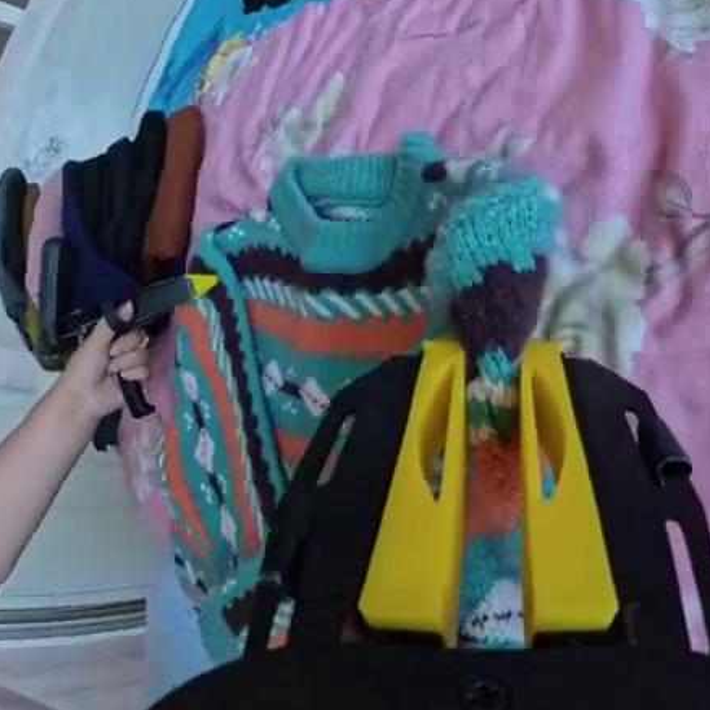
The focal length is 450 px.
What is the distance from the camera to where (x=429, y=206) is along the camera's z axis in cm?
29.3

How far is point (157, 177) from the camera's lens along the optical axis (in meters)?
0.657

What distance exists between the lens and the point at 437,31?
31.6 centimetres

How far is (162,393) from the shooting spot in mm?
662

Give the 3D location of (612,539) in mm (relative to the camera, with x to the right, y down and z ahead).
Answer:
(40, 31, 61)

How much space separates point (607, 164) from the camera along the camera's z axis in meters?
0.205

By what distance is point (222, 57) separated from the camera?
29.50 inches

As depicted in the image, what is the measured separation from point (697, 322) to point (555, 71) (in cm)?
18.0

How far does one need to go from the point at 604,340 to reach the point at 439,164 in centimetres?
16.7

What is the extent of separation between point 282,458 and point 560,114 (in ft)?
1.150

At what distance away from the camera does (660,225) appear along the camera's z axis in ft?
0.601

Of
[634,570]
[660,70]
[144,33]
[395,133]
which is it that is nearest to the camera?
[634,570]

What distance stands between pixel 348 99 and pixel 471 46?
13.8cm

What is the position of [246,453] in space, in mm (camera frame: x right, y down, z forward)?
(-103, 90, 422)

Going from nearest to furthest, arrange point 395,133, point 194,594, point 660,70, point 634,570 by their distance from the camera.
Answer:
1. point 634,570
2. point 660,70
3. point 395,133
4. point 194,594

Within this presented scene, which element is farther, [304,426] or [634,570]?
[304,426]

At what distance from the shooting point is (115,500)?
1.584 m

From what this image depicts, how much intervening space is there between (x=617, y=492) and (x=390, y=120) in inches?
13.94

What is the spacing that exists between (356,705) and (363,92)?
1.408ft

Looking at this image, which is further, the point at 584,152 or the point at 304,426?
the point at 304,426

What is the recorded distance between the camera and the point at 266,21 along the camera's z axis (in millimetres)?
640

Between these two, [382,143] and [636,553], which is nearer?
[636,553]

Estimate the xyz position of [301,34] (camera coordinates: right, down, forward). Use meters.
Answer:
(-0.093, -0.411, 0.514)
